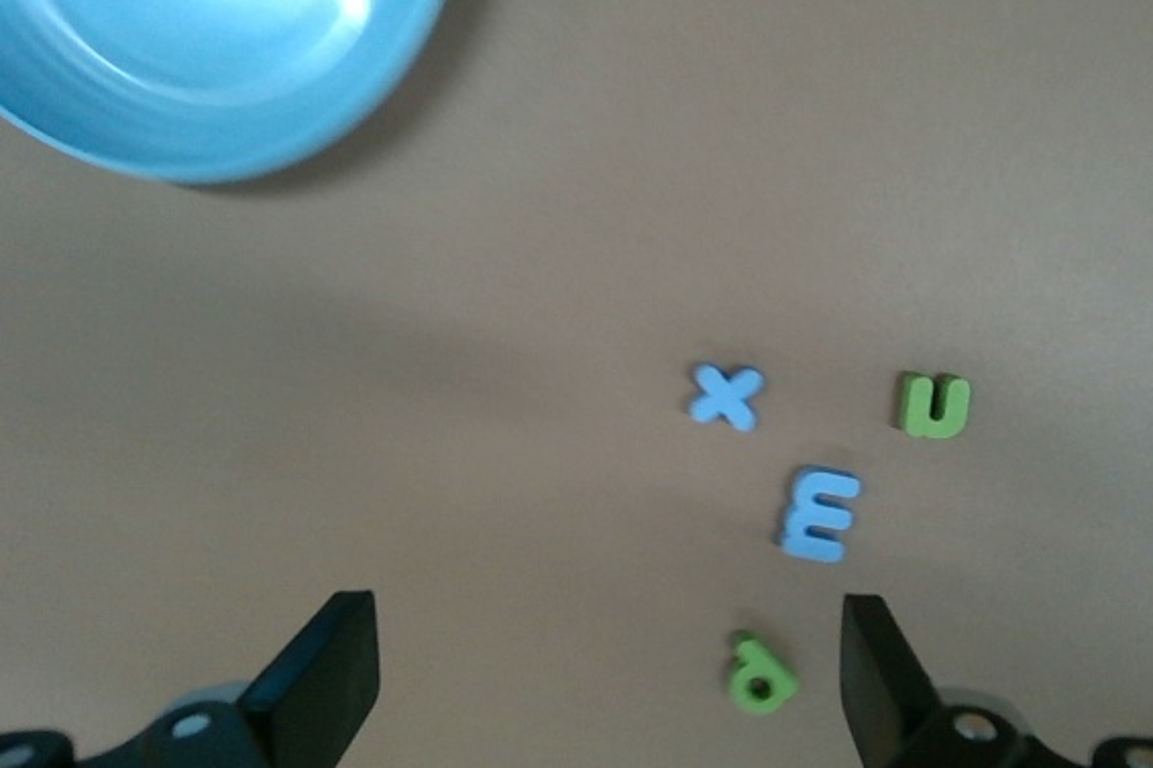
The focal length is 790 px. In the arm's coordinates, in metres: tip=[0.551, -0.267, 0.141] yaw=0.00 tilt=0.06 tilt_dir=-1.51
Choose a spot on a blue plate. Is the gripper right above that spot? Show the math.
Blue plate: pixel (214, 5)
Where the gripper would land: (631, 443)
Error right in the picture ≈ -0.143 m
Error up in the picture ≈ 0.165 m
Picture right, in the arm's axes = (cos(yaw), sin(yaw)) = (cos(0.00), sin(0.00)) = (1.000, 0.000)
Picture up, in the arm's axes = (-sin(yaw), cos(yaw)) = (0.000, 1.000)
Move = error right × picture right + error up × picture up = -0.143 × (1.000, 0.000) + 0.165 × (0.000, 1.000) = (-0.143, 0.165) m
Goal = tip + move = (0.551, -0.267) + (-0.143, 0.165) = (0.408, -0.102) m
Length of the move = √((-0.143)² + 0.165²) = 0.218 m
Lined up (within 0.02 m)? 0.218 ≥ 0.02, so no
